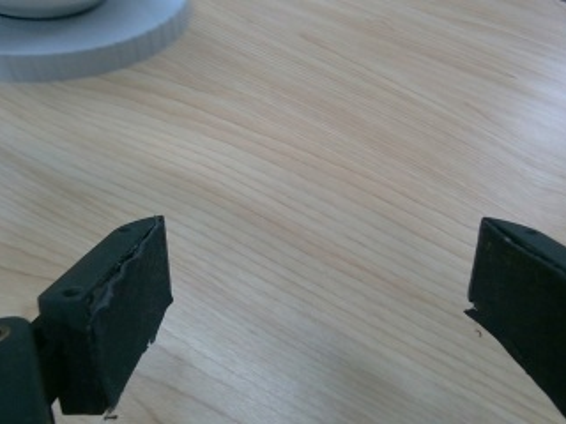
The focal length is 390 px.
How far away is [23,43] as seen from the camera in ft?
0.61

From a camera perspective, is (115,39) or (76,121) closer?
(76,121)

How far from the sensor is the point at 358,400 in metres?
0.12

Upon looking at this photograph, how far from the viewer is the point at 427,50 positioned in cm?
26.8

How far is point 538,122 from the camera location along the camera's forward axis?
235 mm

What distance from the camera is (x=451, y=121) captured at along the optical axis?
0.22 meters

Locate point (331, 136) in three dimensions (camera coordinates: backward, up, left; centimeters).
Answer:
(-19.8, 3.9, -2.5)

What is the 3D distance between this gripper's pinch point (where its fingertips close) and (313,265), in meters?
0.04

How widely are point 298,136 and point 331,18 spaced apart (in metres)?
0.13

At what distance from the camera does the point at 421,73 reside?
24.9 cm

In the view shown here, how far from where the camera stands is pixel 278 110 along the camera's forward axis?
20.5 centimetres

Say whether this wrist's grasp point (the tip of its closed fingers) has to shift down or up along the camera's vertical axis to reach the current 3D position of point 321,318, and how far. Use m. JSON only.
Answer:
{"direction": "down", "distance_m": 0.030}

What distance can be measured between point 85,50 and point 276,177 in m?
0.12

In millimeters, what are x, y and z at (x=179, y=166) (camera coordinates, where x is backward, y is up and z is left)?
(-171, 20, 46)

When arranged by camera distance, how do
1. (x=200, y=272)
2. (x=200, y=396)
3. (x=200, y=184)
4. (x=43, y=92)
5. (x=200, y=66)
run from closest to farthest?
(x=200, y=396), (x=200, y=272), (x=200, y=184), (x=43, y=92), (x=200, y=66)

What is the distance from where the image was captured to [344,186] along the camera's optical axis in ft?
0.58

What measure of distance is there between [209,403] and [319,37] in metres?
0.23

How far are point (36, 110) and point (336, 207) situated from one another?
14.7cm

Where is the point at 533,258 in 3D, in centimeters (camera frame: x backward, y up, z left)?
(-7.7, -0.9, -5.1)

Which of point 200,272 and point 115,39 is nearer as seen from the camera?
point 200,272

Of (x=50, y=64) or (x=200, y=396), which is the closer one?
(x=200, y=396)

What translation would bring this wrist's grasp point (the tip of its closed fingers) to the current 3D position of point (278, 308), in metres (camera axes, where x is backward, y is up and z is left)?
(-0.026, -0.026, 0.011)

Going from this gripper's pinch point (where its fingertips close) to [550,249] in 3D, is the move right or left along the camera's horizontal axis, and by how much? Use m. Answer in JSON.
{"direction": "right", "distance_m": 0.044}

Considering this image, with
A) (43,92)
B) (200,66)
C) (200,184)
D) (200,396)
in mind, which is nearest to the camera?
(200,396)

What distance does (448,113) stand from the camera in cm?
22.6

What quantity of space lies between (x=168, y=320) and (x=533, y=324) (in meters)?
0.10

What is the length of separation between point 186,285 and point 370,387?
7.2 cm
